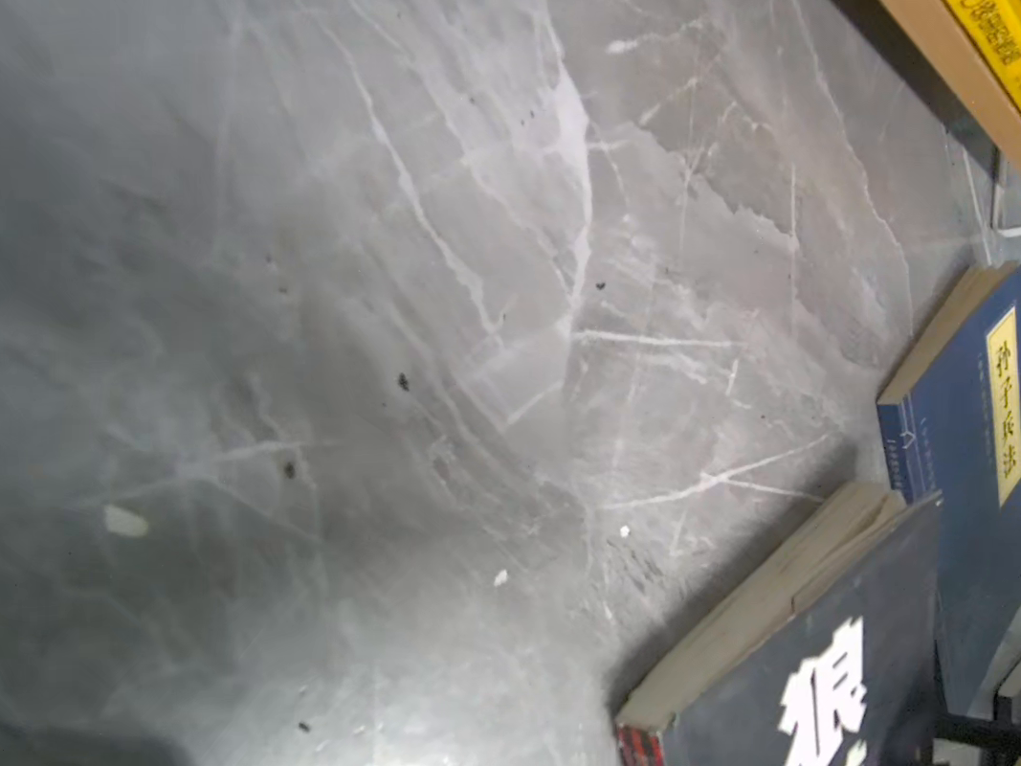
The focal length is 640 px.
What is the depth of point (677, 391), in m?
0.172
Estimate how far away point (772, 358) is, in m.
0.203
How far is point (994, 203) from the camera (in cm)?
34.5
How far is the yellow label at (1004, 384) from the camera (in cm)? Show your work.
Real span ≈ 9.1 cm
Edge pixels: (1001, 318), (1009, 493)
Span in pixels = √((1009 - 1001)² + (493 - 318)²) = 175 px
Depth = focal length × real span / span in pixels = 640 × 9.1 / 175 = 33.3 cm
